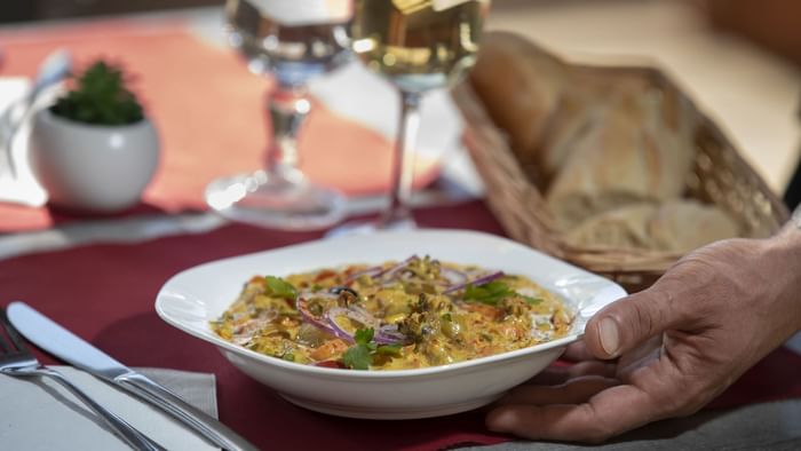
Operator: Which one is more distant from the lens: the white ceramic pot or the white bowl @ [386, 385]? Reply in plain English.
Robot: Checking the white ceramic pot against the white bowl @ [386, 385], the farther from the camera turns out to be the white ceramic pot.
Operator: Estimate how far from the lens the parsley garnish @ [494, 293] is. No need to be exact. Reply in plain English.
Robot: The parsley garnish @ [494, 293] has a depth from the camera of 89 cm.
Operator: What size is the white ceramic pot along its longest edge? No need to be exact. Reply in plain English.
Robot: Tip to tip, the white ceramic pot measures about 8 cm.
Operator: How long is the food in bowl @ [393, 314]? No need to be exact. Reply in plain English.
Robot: Taking its longest dimension, the food in bowl @ [393, 314] measures about 18 cm.
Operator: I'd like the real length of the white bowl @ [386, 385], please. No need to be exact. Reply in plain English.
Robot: In the real world, the longest dimension of the white bowl @ [386, 385] is about 23 cm.
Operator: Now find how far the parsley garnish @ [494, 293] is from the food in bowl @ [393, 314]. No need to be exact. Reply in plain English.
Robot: The distance of the food in bowl @ [393, 314] from the parsley garnish @ [494, 293] is about 6 cm.
